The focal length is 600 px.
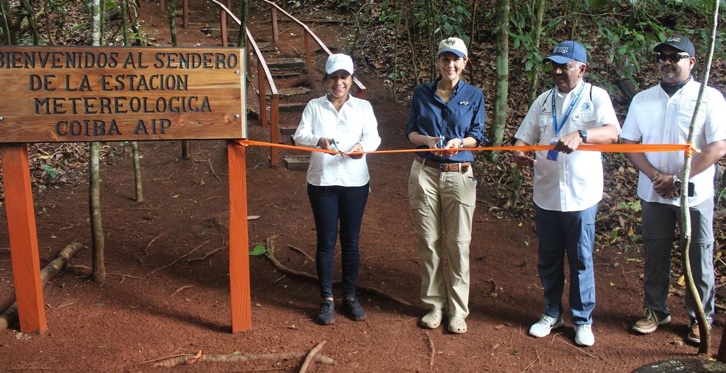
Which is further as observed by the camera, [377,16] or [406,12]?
[377,16]

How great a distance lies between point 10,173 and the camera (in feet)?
11.7

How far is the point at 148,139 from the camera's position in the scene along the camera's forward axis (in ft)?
11.8

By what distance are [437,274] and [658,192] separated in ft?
4.86

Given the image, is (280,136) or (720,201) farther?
(280,136)

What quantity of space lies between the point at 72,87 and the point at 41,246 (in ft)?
6.96

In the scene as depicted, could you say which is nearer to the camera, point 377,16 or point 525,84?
point 525,84

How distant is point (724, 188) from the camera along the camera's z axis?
227 inches

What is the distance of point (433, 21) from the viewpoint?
26.1 feet

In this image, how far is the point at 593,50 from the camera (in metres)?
9.21

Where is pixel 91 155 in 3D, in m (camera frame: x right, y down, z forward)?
(-1.99, -0.22, 4.39)

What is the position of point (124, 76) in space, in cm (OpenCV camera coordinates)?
(-141, -65, 355)

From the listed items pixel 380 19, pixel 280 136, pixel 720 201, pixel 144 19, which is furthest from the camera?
pixel 144 19

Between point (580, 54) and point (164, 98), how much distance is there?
8.26 feet

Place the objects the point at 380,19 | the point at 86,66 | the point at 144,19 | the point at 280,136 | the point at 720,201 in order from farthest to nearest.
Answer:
1. the point at 144,19
2. the point at 380,19
3. the point at 280,136
4. the point at 720,201
5. the point at 86,66

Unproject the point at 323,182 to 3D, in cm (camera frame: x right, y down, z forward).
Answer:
(-25, -3, 386)

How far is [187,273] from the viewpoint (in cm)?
482

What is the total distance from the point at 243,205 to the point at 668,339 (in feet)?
9.45

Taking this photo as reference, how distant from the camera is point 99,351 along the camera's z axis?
3.57 metres

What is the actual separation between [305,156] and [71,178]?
2.74m

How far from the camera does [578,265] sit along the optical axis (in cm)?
378

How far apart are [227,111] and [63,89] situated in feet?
3.08

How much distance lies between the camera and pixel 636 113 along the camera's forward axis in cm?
391
